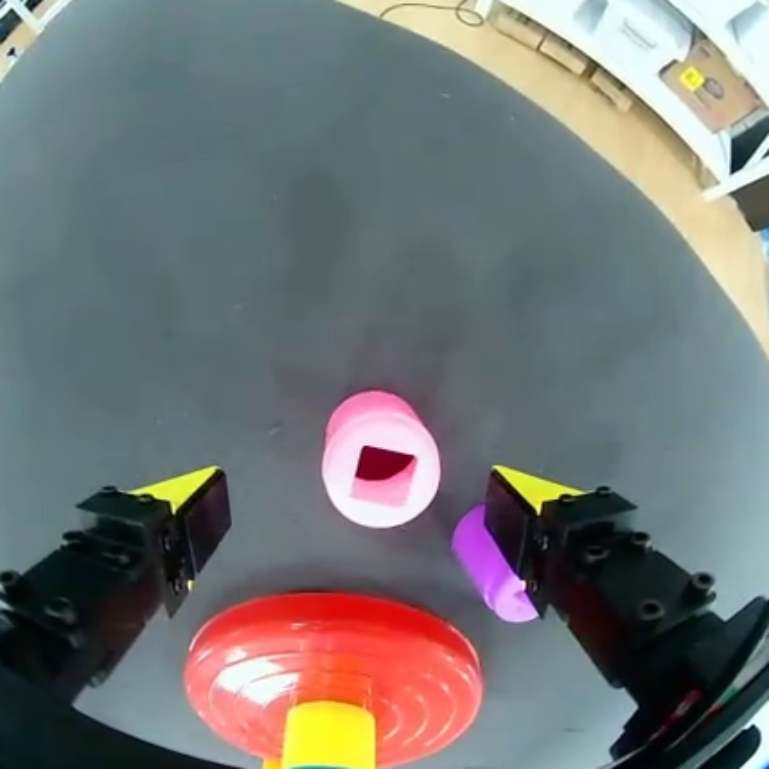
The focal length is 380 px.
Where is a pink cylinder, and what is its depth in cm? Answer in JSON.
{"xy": [383, 457], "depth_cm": 10.7}
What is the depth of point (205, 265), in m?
0.15
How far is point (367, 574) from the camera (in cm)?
15.2
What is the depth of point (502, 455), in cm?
15.6
